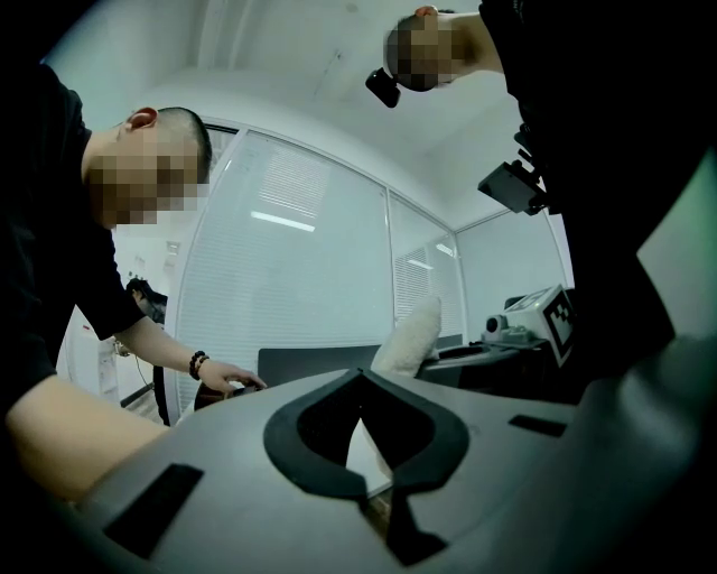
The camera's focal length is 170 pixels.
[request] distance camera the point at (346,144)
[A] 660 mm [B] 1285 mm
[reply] B
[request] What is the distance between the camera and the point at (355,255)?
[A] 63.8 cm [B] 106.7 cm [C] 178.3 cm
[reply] B
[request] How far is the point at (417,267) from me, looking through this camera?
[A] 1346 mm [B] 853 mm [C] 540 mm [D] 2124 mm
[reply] A
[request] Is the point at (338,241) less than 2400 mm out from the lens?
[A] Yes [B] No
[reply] A
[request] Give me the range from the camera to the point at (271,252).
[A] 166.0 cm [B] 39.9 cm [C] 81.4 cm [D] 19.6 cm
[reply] C
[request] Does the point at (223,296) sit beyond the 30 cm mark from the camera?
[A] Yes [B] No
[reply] A
